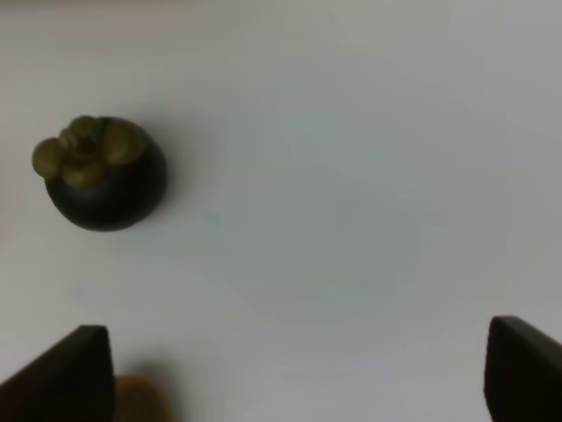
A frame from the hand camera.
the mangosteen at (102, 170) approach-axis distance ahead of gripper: 14.8 centimetres
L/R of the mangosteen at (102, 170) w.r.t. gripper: left
